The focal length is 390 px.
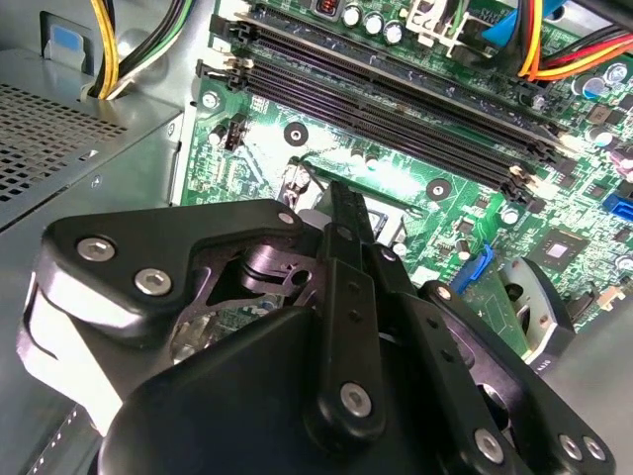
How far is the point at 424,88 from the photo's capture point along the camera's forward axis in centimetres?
14.1

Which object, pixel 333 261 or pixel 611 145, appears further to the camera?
pixel 611 145

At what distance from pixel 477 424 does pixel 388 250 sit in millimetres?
70

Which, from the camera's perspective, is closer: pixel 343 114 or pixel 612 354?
pixel 343 114

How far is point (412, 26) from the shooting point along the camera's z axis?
138 mm

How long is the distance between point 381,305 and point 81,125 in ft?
0.46

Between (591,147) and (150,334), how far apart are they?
0.635 feet

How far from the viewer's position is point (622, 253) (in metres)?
0.20

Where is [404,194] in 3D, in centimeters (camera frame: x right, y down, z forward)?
(4.5, -2.1, 20.0)

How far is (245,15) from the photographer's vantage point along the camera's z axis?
5.66 inches

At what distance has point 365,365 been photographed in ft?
0.23

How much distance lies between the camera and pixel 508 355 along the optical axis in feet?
0.34

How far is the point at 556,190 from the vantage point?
6.65 inches

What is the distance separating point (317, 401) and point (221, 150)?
0.535ft

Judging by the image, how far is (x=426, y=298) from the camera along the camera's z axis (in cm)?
11.8

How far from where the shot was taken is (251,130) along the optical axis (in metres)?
0.19

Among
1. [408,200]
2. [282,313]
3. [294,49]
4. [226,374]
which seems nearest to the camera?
[226,374]

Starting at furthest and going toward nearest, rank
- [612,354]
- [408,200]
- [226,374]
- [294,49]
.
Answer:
[612,354], [408,200], [294,49], [226,374]

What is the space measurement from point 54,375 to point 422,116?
0.537 ft

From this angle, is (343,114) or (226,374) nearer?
(226,374)

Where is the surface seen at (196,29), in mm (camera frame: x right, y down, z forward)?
(-55, -94, 178)

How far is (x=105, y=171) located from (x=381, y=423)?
0.13 metres

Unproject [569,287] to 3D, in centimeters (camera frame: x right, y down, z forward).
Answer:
(14.0, 2.9, 21.4)
